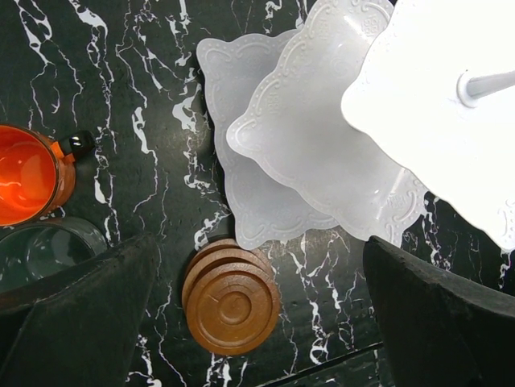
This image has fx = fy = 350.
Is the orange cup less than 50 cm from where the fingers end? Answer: yes
